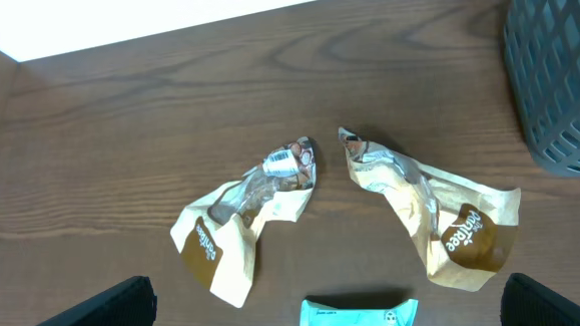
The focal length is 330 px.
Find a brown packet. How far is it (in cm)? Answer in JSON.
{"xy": [215, 232], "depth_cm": 37.0}
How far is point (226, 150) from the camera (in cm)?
46.8
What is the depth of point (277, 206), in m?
0.363
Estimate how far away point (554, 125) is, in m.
0.296
